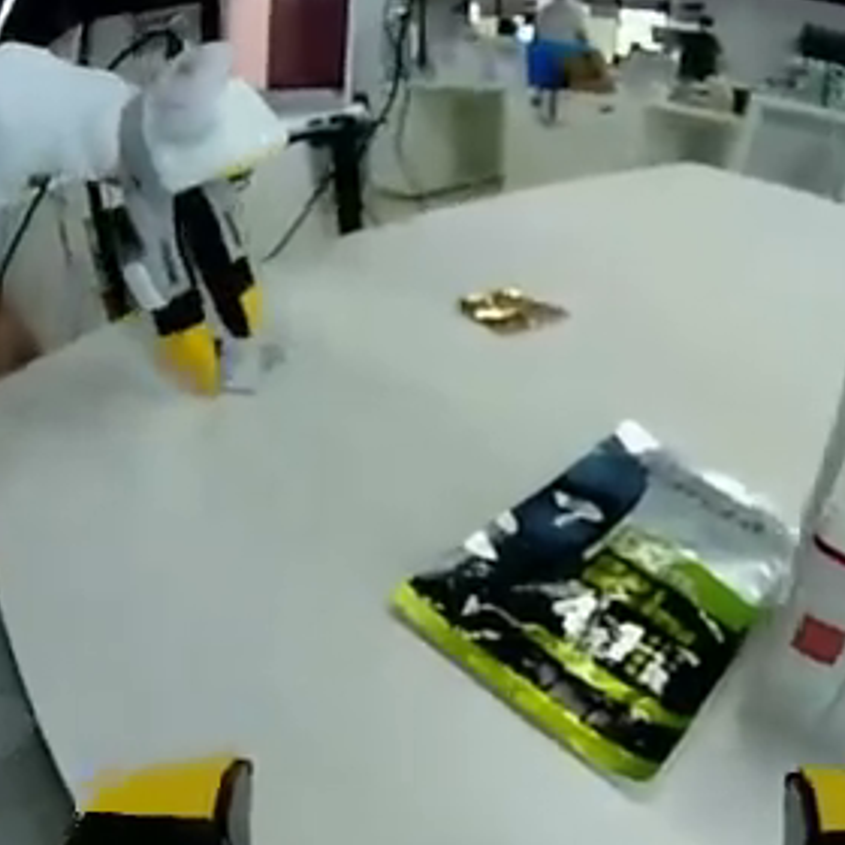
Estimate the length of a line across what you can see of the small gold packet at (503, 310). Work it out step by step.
Physical size ~ 7.6 cm
Edges: (463, 310), (565, 310)
Size in pixels = 565 - 463 = 102 px
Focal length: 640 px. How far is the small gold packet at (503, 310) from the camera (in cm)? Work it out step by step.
Depth = focal length * physical size / size in pixels = 640 * 7.6 / 102 = 47.7 cm
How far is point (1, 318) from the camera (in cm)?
117.5
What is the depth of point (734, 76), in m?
4.094
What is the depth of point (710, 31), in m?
3.984
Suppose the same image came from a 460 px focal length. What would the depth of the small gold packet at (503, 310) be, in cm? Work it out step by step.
Depth = focal length * physical size / size in pixels = 460 * 7.6 / 102 = 34.3 cm
